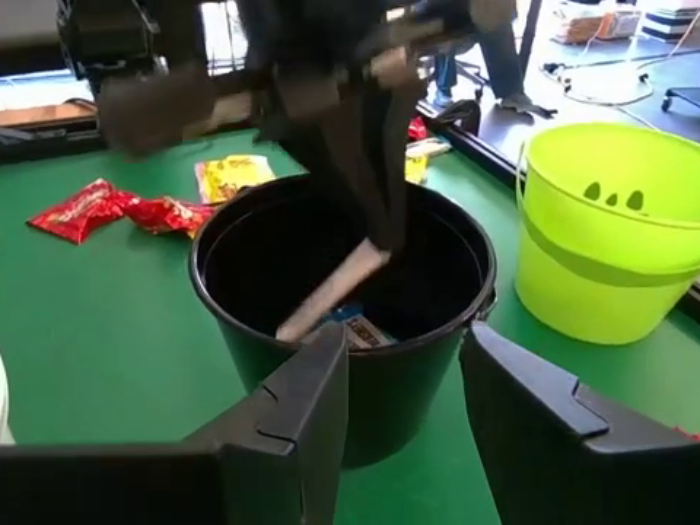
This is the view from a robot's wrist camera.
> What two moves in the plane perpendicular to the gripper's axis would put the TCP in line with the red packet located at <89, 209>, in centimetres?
left 27, down 5
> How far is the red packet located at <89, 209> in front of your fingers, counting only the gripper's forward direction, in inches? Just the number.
13
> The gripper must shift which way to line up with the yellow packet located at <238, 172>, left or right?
left
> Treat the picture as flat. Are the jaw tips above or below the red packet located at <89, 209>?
below
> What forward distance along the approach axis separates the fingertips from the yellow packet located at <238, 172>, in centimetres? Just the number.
41
